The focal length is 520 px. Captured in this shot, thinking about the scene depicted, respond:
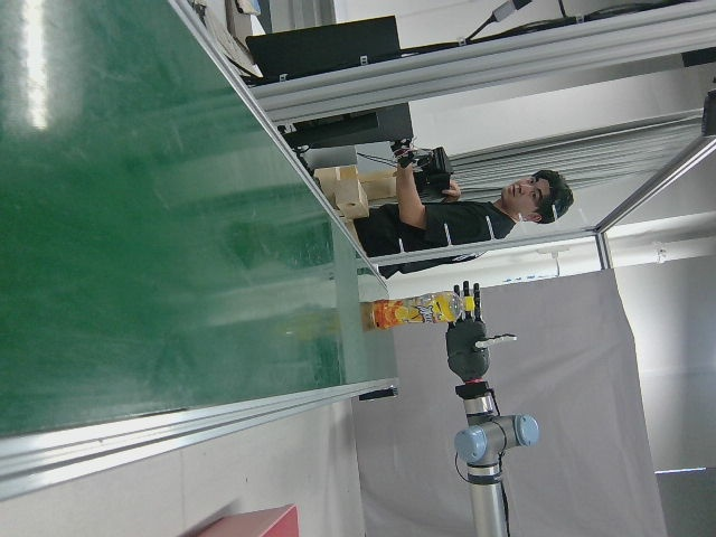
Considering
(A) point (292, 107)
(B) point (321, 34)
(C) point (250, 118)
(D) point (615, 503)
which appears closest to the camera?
(C) point (250, 118)

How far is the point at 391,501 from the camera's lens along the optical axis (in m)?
1.667

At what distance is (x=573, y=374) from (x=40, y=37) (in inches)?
67.14

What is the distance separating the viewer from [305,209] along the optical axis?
2.034 feet

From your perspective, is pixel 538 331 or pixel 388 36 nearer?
pixel 388 36

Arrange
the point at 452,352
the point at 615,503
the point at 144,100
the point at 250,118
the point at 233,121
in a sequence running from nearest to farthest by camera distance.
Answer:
the point at 144,100
the point at 233,121
the point at 250,118
the point at 452,352
the point at 615,503

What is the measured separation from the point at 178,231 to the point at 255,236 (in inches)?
5.27

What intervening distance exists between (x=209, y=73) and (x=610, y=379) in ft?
5.301

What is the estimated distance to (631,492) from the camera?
60.93 inches

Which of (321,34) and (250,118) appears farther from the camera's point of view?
(321,34)

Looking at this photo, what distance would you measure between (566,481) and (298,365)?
1410 millimetres

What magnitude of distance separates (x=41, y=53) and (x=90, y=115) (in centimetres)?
3.0

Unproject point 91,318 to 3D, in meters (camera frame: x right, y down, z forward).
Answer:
(-0.104, 0.019, 0.199)

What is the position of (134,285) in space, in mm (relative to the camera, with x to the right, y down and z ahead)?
(-101, 8, 232)

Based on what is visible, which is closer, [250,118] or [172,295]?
[172,295]

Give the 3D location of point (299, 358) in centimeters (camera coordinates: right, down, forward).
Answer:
(-5.8, 8.7, 49.7)

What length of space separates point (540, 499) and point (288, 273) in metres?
1.440

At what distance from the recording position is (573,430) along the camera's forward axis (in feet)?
5.269

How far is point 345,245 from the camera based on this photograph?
0.875 m

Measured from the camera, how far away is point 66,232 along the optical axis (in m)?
0.191

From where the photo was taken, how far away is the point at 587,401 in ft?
5.300

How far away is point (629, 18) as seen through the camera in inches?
25.18

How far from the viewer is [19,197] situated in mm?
171
